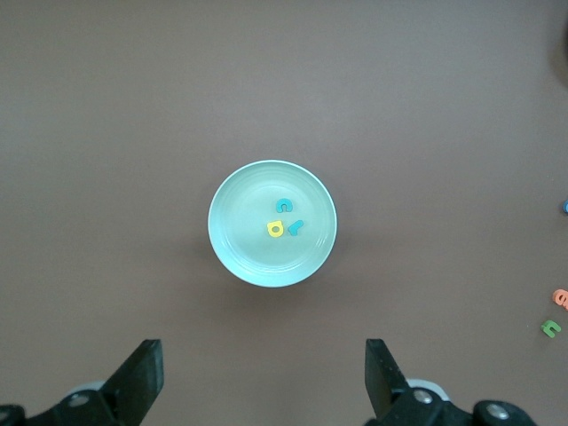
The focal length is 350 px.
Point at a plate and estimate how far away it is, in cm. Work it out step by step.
Location: (272, 217)
Endpoints: (227, 178), (317, 268)
Apparent span = √((317 - 227)² + (268 - 178)²) = 127 px
Real span ≈ 19.8 cm
Distance from the camera = focal length · real span / apparent span = 350 · 19.8 / 127 = 54.6 cm
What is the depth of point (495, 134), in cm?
53.4
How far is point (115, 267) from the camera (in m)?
0.56
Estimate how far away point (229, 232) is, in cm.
54.7
